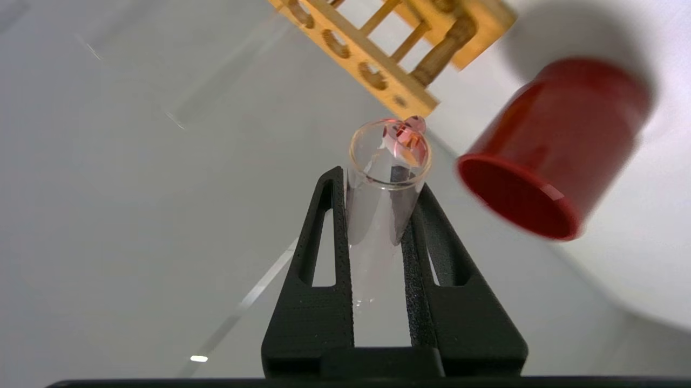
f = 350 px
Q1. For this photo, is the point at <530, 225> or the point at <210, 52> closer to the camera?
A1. The point at <530, 225>.

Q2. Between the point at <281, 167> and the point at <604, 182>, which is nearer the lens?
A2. The point at <604, 182>.

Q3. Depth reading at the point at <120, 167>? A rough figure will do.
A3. Approximately 396 mm.

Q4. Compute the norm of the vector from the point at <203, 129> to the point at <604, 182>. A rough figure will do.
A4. Approximately 382 mm.

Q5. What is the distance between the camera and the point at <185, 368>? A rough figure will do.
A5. Approximately 405 mm.

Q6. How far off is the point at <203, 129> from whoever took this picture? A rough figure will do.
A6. Approximately 407 mm.

